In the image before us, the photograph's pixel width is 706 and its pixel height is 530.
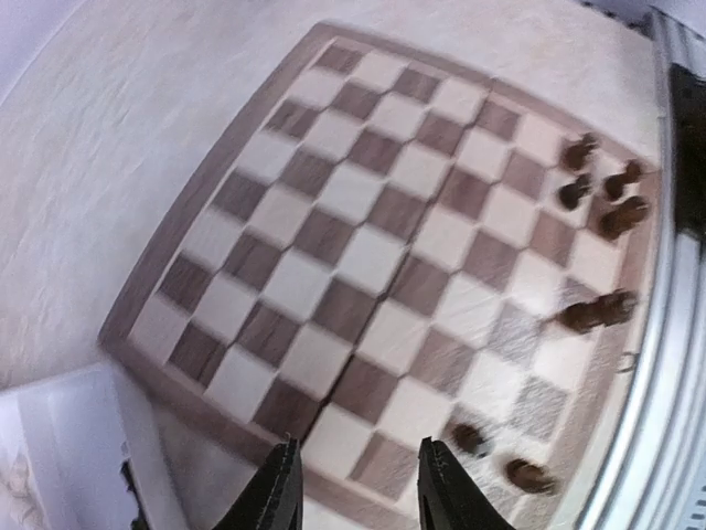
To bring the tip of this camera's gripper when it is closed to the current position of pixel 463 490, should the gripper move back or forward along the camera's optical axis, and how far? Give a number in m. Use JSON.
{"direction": "back", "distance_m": 0.027}

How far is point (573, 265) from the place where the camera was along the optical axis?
0.202 meters

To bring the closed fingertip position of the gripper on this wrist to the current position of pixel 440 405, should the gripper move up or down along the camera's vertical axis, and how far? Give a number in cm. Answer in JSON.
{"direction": "down", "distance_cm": 2.0}

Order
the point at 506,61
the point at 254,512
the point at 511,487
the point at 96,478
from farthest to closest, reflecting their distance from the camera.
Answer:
the point at 506,61
the point at 96,478
the point at 511,487
the point at 254,512

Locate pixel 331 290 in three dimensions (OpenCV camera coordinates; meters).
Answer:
(-0.012, 0.014, 0.206)

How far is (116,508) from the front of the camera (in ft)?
0.643

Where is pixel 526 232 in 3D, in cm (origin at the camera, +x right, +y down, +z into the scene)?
(9.9, -1.9, 20.9)

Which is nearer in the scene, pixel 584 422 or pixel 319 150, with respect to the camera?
pixel 584 422

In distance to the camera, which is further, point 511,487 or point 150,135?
point 150,135

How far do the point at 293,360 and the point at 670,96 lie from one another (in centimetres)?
40.1

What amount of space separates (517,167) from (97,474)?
34.7cm

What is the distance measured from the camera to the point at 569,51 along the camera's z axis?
280 mm

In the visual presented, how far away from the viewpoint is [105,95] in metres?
0.297

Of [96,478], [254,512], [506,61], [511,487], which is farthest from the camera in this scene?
[506,61]

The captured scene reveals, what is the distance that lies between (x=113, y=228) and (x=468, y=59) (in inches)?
12.17

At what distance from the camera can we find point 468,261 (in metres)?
0.206

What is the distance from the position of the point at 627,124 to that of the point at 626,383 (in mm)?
208

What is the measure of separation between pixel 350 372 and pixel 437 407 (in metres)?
0.048

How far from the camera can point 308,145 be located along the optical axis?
233mm

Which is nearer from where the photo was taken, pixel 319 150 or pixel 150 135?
pixel 319 150

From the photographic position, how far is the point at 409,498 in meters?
0.174

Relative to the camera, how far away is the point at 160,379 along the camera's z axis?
0.199m

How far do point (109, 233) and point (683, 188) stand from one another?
17.64 inches

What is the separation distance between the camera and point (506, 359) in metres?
0.191

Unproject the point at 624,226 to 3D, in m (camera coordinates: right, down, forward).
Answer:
(0.161, -0.023, 0.192)

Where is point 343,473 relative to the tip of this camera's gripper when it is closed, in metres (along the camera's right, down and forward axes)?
(-0.007, 0.055, 0.085)

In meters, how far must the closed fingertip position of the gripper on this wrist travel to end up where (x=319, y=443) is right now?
0.100
